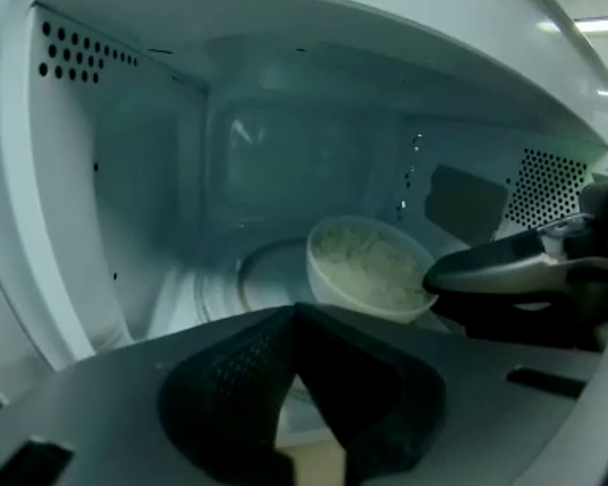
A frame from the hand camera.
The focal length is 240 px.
- For this image, determine the depth of the turntable seen at [225, 285].
A) 4.6 inches
B) 8.7 inches
C) 1.3 inches
D) 2.4 inches
- B)
- What depth does the camera see point [493, 231] at?
A) 4.4 inches
B) 2.4 inches
C) 8.0 inches
- C)
- Is it more than 6 inches from the camera to point [258, 201]?
A) No
B) Yes
- B)
- point [268, 195] further than 5.7 inches from cam
A) No
B) Yes
- B)
- If I'm looking through this camera, how far away is point [376, 162]?
A) 13.3 inches
B) 23.5 inches
- A)
